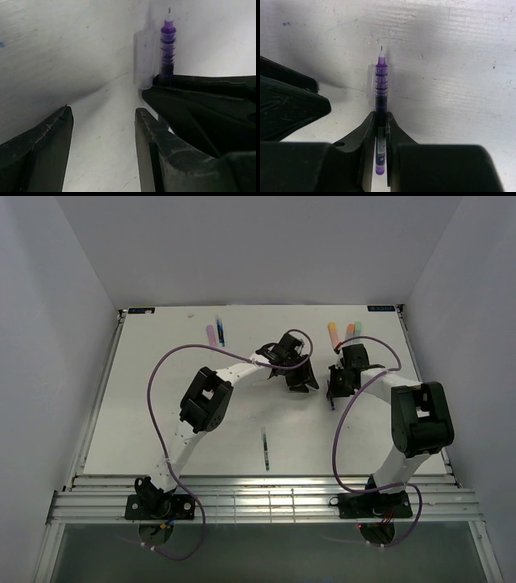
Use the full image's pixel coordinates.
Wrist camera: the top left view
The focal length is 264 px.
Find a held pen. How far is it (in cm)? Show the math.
Position in the image: (166, 47)
Edge pixels: (167, 79), (168, 8)
Apparent span = sqrt((168 - 167)^2 + (79 - 8)^2) = 71 px
True span: about 4.7 cm
Distance from the camera = focal length * true span / apparent span = 264 * 4.7 / 71 = 17.5 cm
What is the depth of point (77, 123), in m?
0.16
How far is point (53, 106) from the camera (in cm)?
14.2
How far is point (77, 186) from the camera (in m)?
0.20
